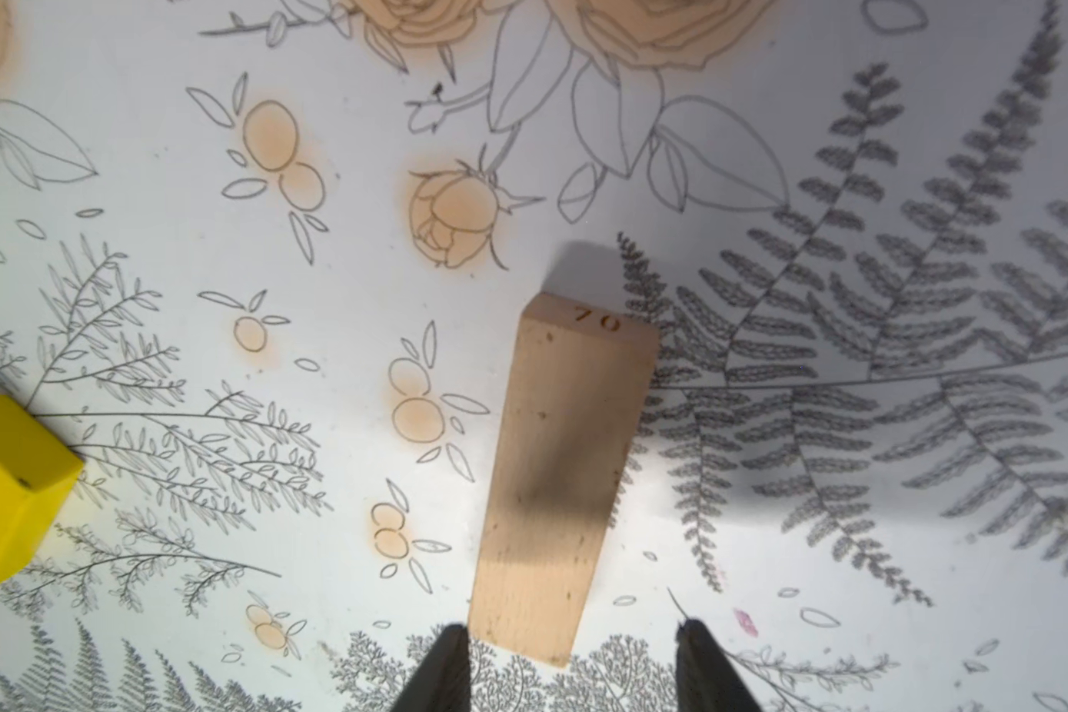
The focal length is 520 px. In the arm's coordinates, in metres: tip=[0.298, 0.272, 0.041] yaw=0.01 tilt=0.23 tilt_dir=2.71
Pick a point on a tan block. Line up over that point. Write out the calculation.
Tan block: pixel (564, 475)
Going straight down, the gripper lands at: (585, 586)
Error right in the picture ≈ -0.005 m
Error up in the picture ≈ 0.025 m
Picture right, in the arm's axes = (cos(yaw), sin(yaw)) = (cos(0.01), sin(0.01)) = (1.000, 0.010)
Picture up, in the arm's axes = (-sin(yaw), cos(yaw)) = (-0.010, 1.000)
Move = error right × picture right + error up × picture up = -0.005 × (1.000, 0.010) + 0.025 × (-0.010, 1.000) = (-0.005, 0.025) m
Goal = tip + move = (0.298, 0.272) + (-0.005, 0.025) = (0.293, 0.297) m
Distance to move = √((-0.005)² + 0.025²) = 0.025 m
Lined up already (within 0.02 m)? 0.025 ≥ 0.02, so no
